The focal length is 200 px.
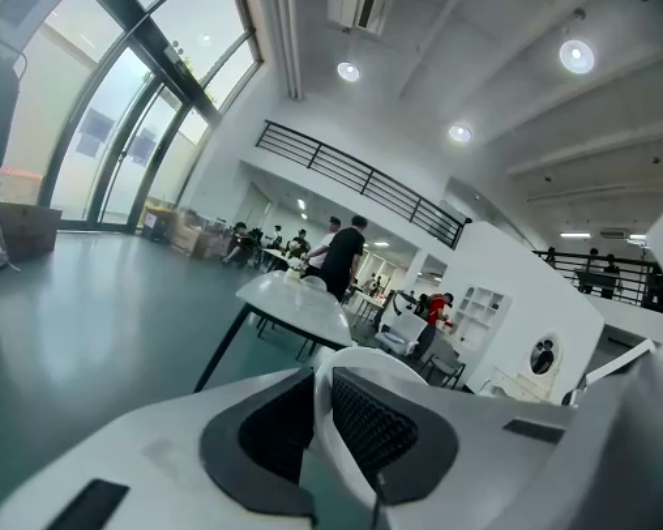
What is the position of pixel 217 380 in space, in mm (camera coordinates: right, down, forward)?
(-745, 761, 1058)

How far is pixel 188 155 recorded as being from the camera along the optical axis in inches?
114.20

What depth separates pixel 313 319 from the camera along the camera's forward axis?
3.291ft

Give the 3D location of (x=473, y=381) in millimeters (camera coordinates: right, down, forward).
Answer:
(2548, 2045, 2779)

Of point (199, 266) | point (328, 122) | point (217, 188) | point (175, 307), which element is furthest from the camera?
point (328, 122)

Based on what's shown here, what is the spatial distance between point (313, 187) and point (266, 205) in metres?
3.189

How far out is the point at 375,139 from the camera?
458.2cm

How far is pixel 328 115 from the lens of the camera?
4.441 metres

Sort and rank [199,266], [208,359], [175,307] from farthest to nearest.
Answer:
[199,266], [175,307], [208,359]

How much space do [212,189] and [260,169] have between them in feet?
4.249

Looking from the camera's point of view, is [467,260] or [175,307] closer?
[175,307]

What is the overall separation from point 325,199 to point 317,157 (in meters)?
1.056

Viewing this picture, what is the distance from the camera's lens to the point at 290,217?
717.4cm

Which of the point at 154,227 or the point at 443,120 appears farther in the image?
the point at 443,120

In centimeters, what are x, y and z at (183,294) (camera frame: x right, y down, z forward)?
(-161.9, 31.4, 181.9)

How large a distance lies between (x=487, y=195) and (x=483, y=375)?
469.1cm

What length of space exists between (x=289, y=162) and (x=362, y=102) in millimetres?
2440

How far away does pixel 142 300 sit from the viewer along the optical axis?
131.5cm

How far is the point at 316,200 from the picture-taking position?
16.889ft

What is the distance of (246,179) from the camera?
489.3 centimetres

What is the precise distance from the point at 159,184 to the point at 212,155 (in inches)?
45.00

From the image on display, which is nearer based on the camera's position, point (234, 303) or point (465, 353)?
point (234, 303)

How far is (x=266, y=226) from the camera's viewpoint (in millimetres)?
7186
